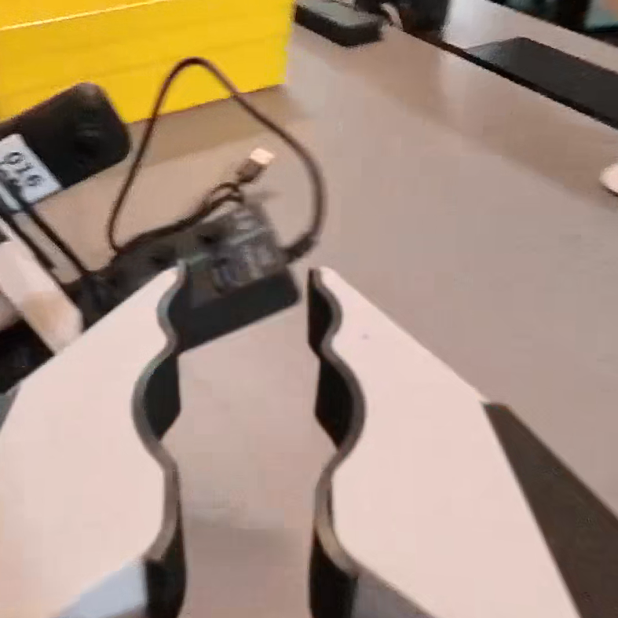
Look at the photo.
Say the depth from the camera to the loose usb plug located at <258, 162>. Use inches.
19.1 inches or so.
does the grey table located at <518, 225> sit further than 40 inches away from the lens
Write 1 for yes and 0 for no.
0
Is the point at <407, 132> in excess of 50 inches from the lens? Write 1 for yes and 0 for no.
0
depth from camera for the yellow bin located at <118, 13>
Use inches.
Estimated at 19.6 inches.
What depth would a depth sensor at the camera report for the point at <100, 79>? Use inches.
The camera is 20.7 inches from the point at <100, 79>.
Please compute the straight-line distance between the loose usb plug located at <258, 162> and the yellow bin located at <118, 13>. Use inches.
About 6.6 inches apart.
